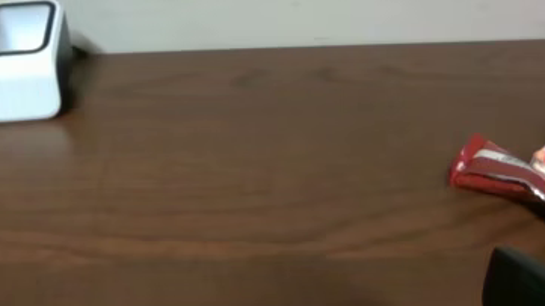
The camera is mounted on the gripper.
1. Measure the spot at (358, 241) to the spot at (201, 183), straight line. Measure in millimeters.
The distance is about 129 mm.
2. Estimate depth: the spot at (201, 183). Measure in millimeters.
Estimated at 388 mm.
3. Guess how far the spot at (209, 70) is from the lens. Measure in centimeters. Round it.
Somewhere near 56 cm.
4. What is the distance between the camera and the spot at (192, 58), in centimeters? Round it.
Around 58 cm.
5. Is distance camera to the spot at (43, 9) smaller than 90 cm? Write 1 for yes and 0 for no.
1
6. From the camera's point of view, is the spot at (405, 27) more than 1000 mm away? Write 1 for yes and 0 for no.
0
